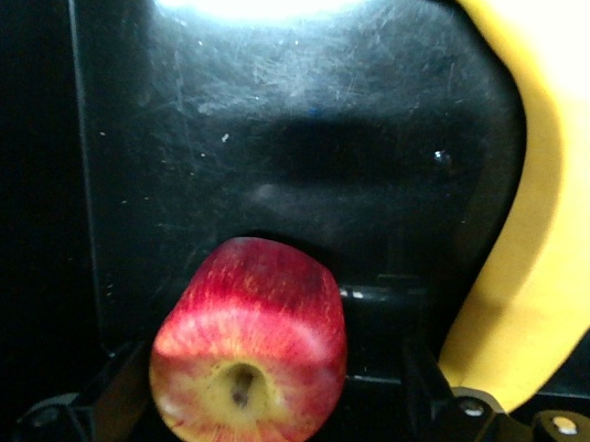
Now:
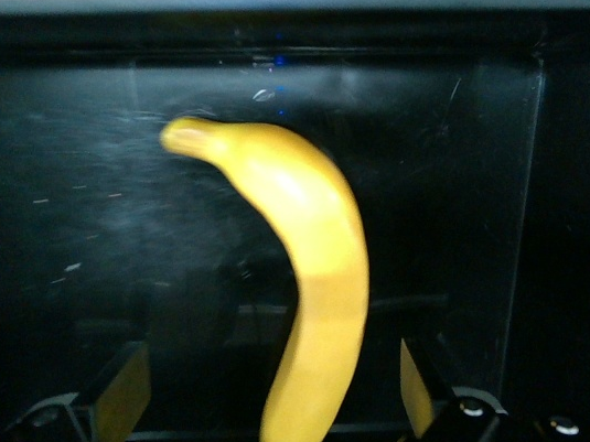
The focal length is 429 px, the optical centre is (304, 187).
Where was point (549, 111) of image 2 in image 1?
out of view
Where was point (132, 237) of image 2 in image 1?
[307, 104]
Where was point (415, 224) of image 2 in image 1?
out of view
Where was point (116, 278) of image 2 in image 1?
[276, 157]
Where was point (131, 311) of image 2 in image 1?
[287, 203]
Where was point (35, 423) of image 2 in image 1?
on the gripper
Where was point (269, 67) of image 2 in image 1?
out of view
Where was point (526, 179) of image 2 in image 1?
out of view
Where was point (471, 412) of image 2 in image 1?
on the gripper
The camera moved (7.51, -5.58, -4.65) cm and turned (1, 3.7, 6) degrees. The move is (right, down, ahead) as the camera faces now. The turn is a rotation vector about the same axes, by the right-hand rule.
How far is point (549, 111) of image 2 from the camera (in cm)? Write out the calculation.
Same point in image 1: out of view, so can't triangulate
Estimated depth ≈ 20.2 cm
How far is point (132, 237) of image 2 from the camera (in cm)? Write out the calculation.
Same point in image 1: (307, 104)
Lens distortion: small
Without the rotation = (307, 104) rotated by (-1, -3.7, -6) degrees = (271, 113)
Parallax in x = 271 - 132 = 139 px
Pixels from centre = 271 - 304 = -33 px
Depth = (focal length * move right - pixels from centre * move ahead) / parallax = (429 * 7.51 - (-33) * (-4.65)) / 139 = (3221.79 - 153.45) / 139 = 3068.34 / 139 = 22.1 cm
